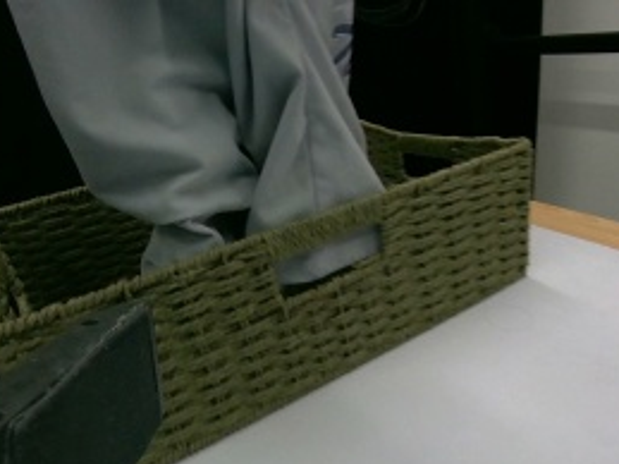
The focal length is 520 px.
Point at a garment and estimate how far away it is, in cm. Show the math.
Position in the image: (192, 87)
Opposite edges: (65, 138), (346, 93)
Size in pixels = √((346 − 65)² + (138 − 93)²) = 285 px
Actual size ≈ 16.0 cm
Distance = focal length × actual size / size in pixels = 520 × 16.0 / 285 = 29.2 cm
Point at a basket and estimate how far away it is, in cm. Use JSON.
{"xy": [256, 345], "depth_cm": 32.2}
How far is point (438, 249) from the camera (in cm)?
38.3
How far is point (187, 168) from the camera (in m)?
0.28
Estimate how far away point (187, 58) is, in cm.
28.1
